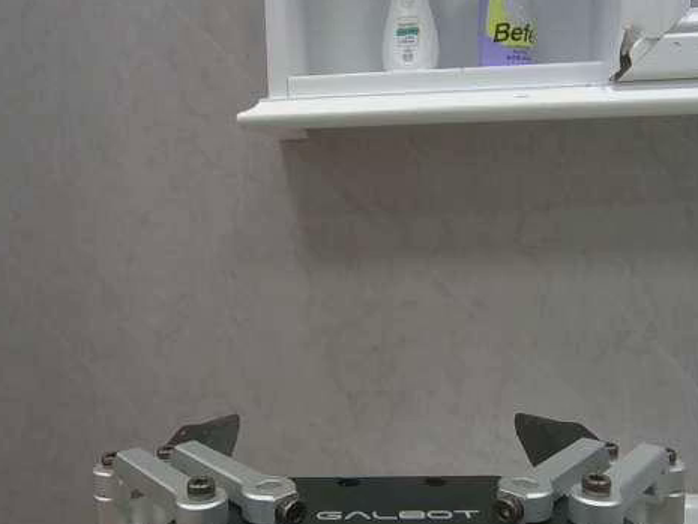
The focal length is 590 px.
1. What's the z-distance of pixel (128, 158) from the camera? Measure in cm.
63.3 cm
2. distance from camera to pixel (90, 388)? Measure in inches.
26.5 in
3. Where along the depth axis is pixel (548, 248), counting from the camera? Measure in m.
0.581 m
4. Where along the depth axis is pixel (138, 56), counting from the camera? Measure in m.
0.619 m
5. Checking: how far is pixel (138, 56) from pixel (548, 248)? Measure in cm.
46.2 cm
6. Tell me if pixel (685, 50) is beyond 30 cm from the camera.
yes
